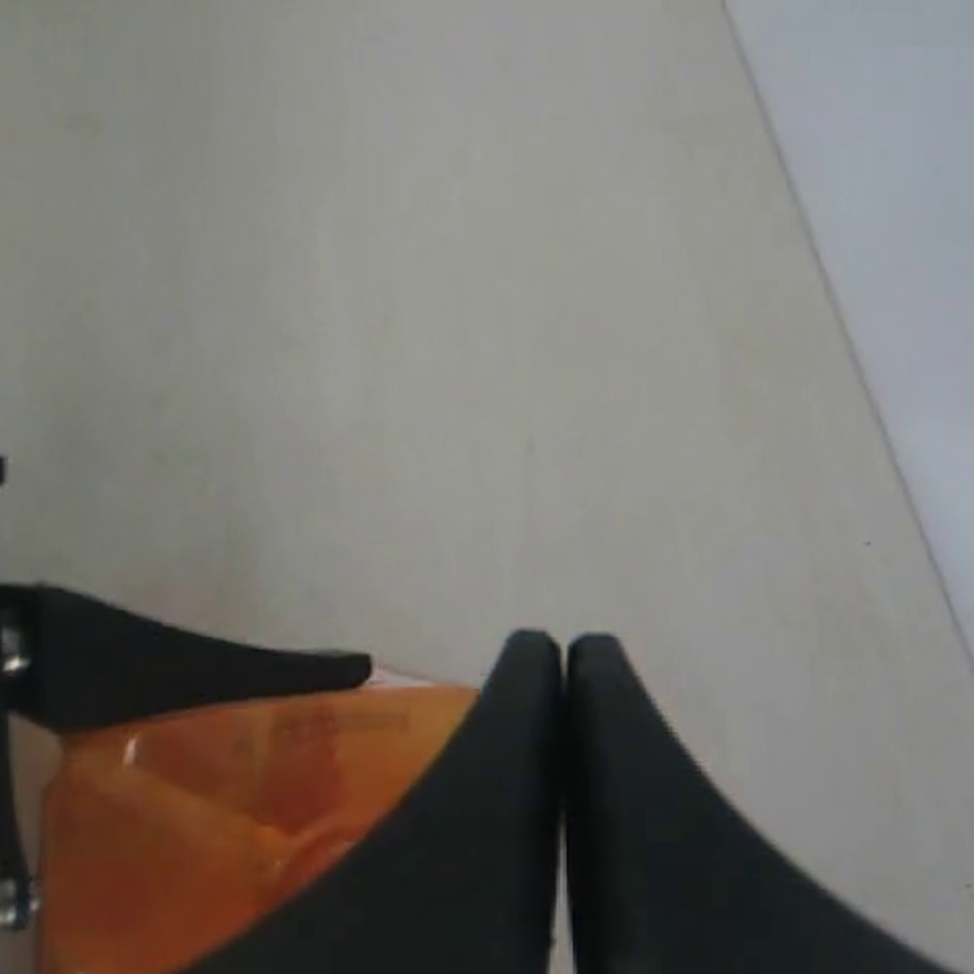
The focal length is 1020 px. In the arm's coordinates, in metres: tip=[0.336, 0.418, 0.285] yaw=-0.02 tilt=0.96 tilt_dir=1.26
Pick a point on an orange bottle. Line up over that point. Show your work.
Orange bottle: pixel (247, 809)
Spot straight below the gripper: (253, 915)
Gap right in the image: about -0.027 m
Gap up in the image: about -0.002 m
Image right, in the arm's axes = (cos(yaw), sin(yaw)) = (cos(-0.02), sin(-0.02)) = (1.000, -0.020)
Image up, in the arm's axes = (-sin(yaw), cos(yaw)) = (0.020, 1.000)
Move = gap right * image right + gap up * image up = -0.027 * (1.000, -0.020) + (-0.002) * (0.020, 1.000) = (-0.027, -0.001) m
Goal = tip + move = (0.336, 0.418) + (-0.027, -0.001) = (0.309, 0.417) m
Length of the move = sqrt((-0.027)^2 + (-0.001)^2) = 0.027 m
Lined up before the move (within 0.02 m)? 0.027 >= 0.02, so no
